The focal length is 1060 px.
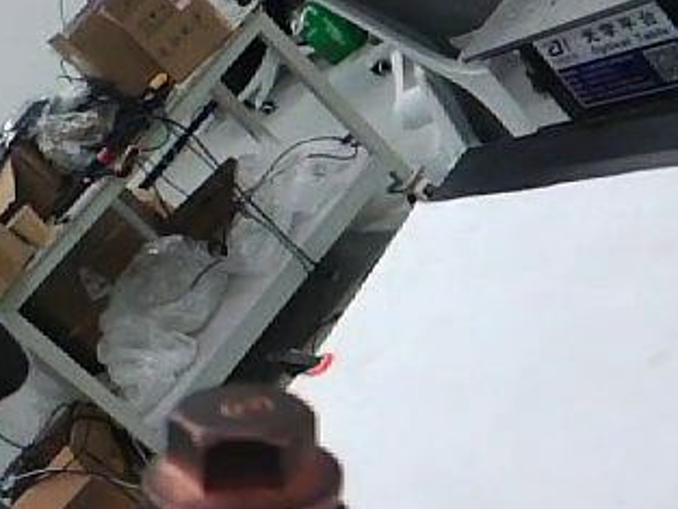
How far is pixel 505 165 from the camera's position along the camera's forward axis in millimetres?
776

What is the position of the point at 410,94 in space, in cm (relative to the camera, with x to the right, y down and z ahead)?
(9.7, -22.0, 148.6)

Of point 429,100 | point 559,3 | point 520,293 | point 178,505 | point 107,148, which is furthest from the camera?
point 107,148

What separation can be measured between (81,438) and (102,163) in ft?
2.026

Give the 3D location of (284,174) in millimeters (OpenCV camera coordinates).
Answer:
(-122, -181, 2401)

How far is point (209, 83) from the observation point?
7.060 feet

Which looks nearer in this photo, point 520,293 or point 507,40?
point 520,293

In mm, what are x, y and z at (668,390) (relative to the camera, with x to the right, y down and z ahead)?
(146, 61, 493)

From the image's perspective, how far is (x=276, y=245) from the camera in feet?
7.663

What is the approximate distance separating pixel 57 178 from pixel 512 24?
1.493 meters

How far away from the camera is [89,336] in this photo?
236.5 centimetres

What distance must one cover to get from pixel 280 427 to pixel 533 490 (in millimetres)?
420

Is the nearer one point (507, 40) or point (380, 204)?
point (507, 40)

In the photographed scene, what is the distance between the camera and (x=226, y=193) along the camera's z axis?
95.32 inches

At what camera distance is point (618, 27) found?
2.334 feet

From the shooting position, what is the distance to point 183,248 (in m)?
2.353

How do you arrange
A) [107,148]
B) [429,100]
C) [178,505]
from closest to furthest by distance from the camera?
1. [178,505]
2. [429,100]
3. [107,148]

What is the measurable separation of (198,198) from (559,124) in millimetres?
1731

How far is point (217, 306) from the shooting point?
2.325 meters

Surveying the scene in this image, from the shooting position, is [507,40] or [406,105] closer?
[507,40]

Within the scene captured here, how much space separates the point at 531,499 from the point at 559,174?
276mm

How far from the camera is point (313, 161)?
94.46 inches

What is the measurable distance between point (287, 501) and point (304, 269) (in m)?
2.226
